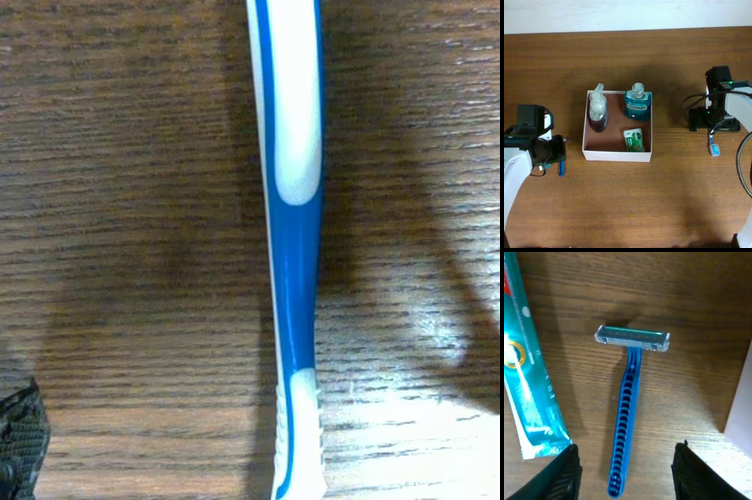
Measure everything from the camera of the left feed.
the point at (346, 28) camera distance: 7.2 centimeters.
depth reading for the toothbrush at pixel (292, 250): 7.5 centimeters.
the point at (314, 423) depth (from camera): 9.3 centimeters.
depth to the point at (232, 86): 7.5 centimeters.
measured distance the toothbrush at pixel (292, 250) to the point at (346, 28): 3.7 centimeters.
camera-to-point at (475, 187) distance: 8.1 centimeters.
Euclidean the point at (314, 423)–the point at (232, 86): 6.8 centimeters.
